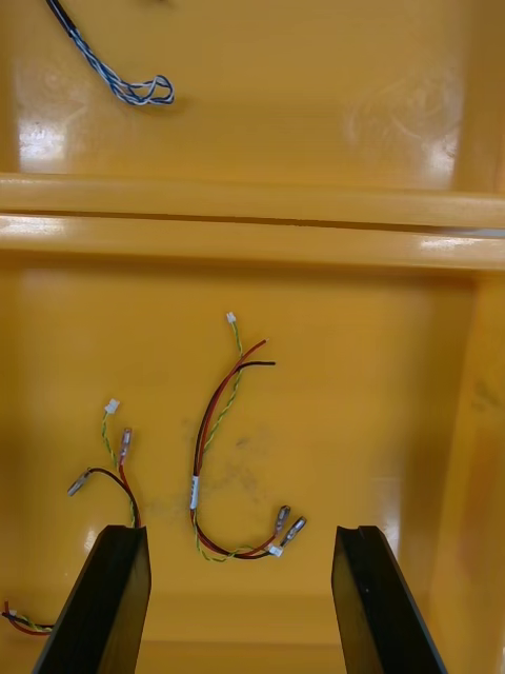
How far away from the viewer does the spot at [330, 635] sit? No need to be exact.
30 cm.
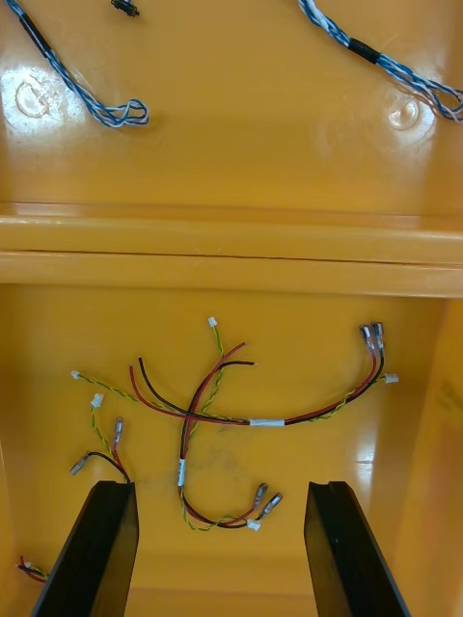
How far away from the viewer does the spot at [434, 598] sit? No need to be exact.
25 cm.
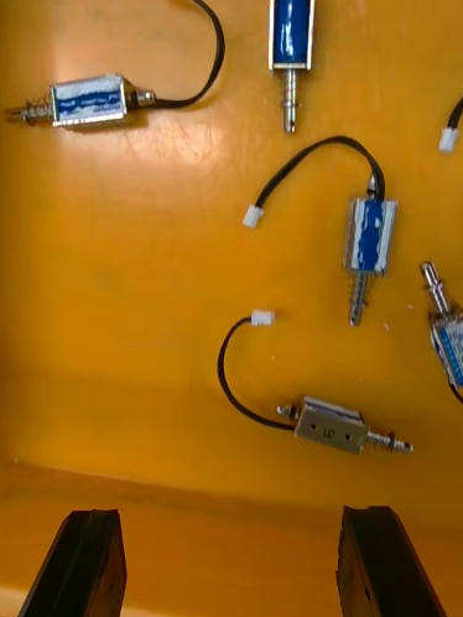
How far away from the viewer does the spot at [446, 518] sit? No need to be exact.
23 cm.
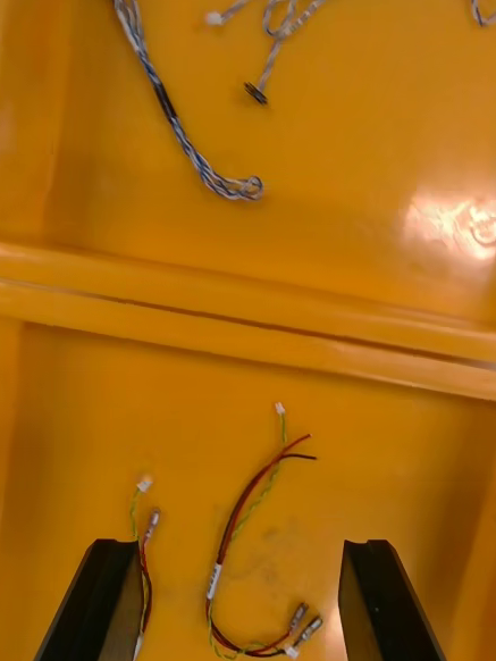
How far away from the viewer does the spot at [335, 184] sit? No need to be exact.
26 cm.
